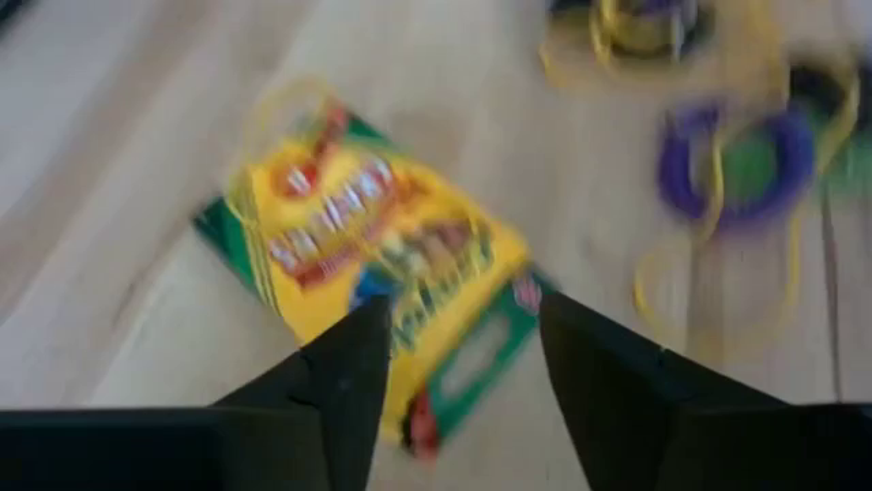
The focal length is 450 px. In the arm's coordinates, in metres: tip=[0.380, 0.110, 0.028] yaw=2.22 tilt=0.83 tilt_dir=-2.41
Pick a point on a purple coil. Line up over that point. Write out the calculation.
Purple coil: pixel (691, 124)
Going straight down, the gripper lands at: (476, 355)
Gap right in the image: about 0.083 m
Gap up in the image: about 0.084 m
Image right, in the arm's axes = (cos(yaw), sin(yaw)) = (cos(2.22), sin(2.22)) = (-0.605, 0.797)
Image up, in the arm's axes = (-sin(yaw), cos(yaw)) = (-0.797, -0.605)
Move = gap right * image right + gap up * image up = 0.083 * (-0.605, 0.797) + 0.084 * (-0.797, -0.605) = (-0.117, 0.015) m
New position = tip + move = (0.380, 0.110) + (-0.117, 0.015) = (0.263, 0.125) m
Length of the move = sqrt((-0.117)^2 + 0.015^2) = 0.118 m
Lined up before moving (within 0.02 m)? 0.118 >= 0.02, so no
